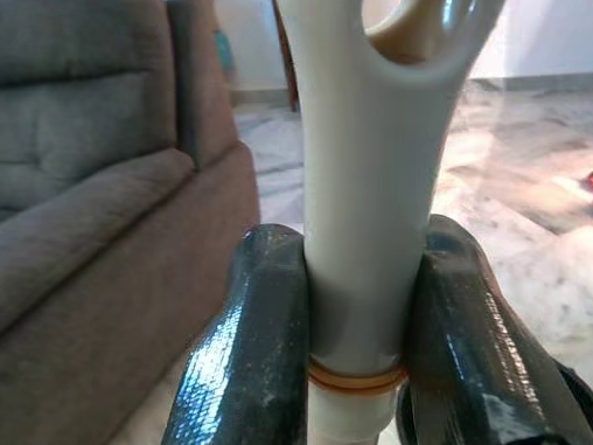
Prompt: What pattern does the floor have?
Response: Marbled, with grey patches

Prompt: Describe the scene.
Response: Two glossy black gripper fingers hold a pale, off-white plastic object with an opening near its top and an orange-brown ring lower down. A brown and grey upholstered seat stands on the left. The floor behind is pale and marbled, with a white wall in the background.

Prompt: For this image, determine the depth of the surface at [556, 301]. I need it in centimetres. Format: JSON
Response: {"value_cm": 118.6}

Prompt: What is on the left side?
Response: It is an upholstered sofa or armchair in brown and grey.

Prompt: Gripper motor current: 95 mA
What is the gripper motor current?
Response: The gripper motor current is 95 mA.

Prompt: At what distance from the camera does the surface at [36, 226] appear (centimetres)? Format: JSON
Response: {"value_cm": 87.6}

Prompt: Depth to the white broom handle seen at [382, 164], please. I need it in centimetres. Format: JSON
Response: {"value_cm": 6.7}

Prompt: Distance of the sofa seen at [70, 211] from the lens (centimetres)? Format: JSON
Response: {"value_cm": 89.2}

